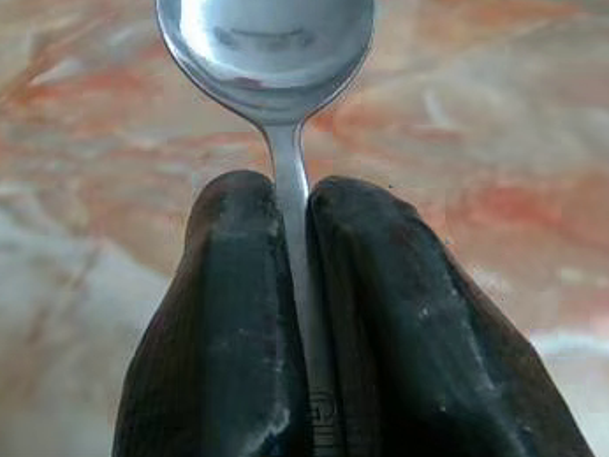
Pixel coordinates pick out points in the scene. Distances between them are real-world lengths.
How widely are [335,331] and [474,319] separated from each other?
0.015 m

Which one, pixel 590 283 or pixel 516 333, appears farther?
pixel 590 283

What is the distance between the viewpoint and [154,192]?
244 millimetres

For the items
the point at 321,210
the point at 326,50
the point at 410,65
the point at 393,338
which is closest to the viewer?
the point at 393,338

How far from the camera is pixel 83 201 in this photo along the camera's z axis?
0.237 m

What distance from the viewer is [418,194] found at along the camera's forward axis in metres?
0.259

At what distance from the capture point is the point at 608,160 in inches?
11.35

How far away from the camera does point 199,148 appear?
0.267 meters

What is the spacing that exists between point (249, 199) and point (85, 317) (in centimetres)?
12.8

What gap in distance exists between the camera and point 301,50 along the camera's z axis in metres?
0.127

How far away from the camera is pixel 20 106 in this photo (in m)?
0.281

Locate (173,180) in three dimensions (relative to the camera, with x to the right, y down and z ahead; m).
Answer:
(-0.047, -0.017, 0.250)

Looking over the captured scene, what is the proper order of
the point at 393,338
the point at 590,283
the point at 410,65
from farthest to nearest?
1. the point at 410,65
2. the point at 590,283
3. the point at 393,338

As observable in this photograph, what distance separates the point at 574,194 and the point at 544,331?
0.244 feet

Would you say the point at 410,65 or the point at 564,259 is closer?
the point at 564,259

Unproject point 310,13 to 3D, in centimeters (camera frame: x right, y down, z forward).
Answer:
(0.1, -4.0, 12.8)

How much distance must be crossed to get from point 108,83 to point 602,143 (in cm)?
20.9

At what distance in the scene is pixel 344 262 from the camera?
0.078 meters

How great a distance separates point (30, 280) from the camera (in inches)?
8.11

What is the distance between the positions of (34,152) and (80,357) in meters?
0.103

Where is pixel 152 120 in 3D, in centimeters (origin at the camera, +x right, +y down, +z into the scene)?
(-6.2, -4.4, 28.0)

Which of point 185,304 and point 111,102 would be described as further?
point 111,102

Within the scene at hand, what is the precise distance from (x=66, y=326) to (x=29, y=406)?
2.9 cm
